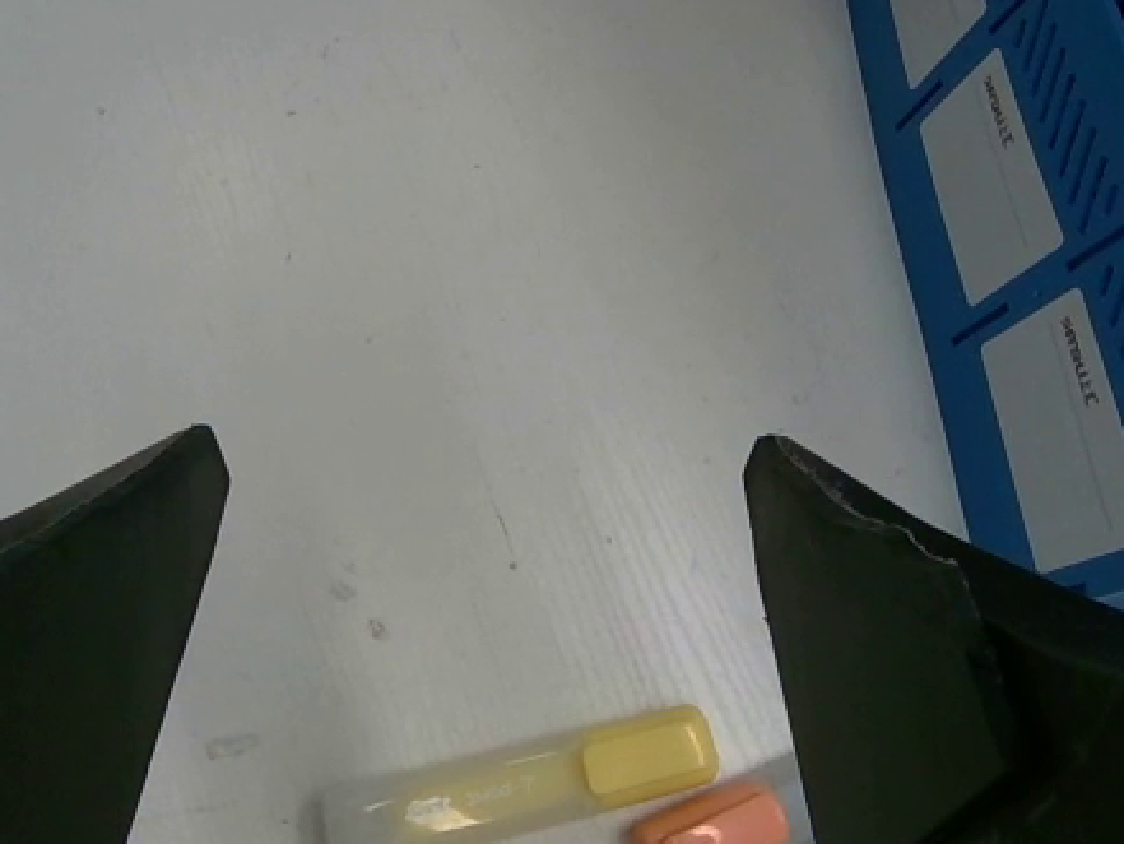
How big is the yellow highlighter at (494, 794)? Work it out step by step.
True size ~ 11.5 cm
Opposite edges: (328, 836), (711, 740)
Size in pixels = sqrt((711 - 328)**2 + (836 - 740)**2) = 395 px
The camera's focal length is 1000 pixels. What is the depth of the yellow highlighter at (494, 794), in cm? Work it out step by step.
Depth = focal length * true size / size in pixels = 1000 * 11.5 / 395 = 29.1 cm
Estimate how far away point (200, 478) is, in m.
0.143
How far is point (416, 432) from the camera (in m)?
0.332
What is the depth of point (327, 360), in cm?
33.4
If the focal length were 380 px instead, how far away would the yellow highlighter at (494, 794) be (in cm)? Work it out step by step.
Depth = focal length * true size / size in pixels = 380 * 11.5 / 395 = 11.1 cm
